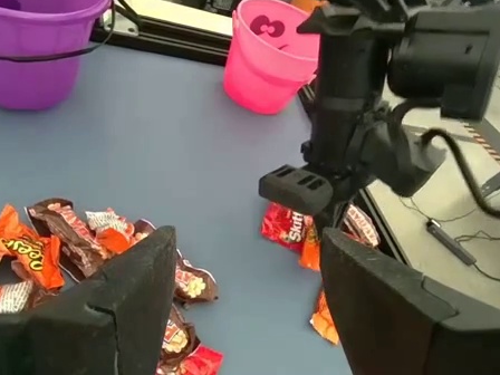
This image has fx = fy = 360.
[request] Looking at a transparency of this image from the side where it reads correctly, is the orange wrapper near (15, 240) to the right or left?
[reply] left
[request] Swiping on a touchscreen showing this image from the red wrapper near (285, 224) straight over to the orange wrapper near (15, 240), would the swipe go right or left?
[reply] left
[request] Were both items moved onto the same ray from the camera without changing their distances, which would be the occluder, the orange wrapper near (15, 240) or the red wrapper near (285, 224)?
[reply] the orange wrapper
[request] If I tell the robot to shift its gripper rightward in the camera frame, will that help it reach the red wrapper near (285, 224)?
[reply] yes
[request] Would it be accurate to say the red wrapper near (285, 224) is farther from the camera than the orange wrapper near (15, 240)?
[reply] yes
